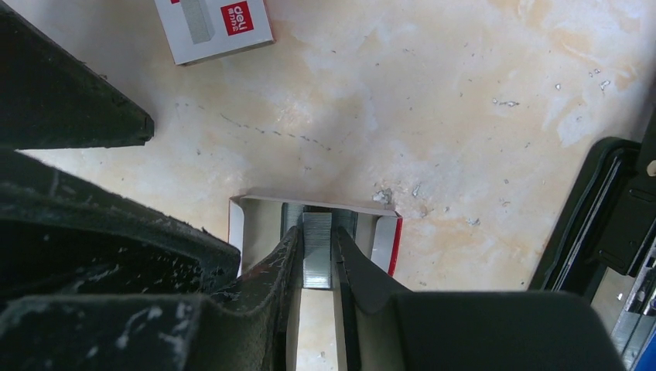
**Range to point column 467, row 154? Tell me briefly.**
The distance from the camera to point column 467, row 154 is 5.7 in.

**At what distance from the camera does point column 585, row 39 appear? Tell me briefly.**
Looking through the camera, point column 585, row 39 is about 5.2 in away.

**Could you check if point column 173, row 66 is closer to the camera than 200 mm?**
yes

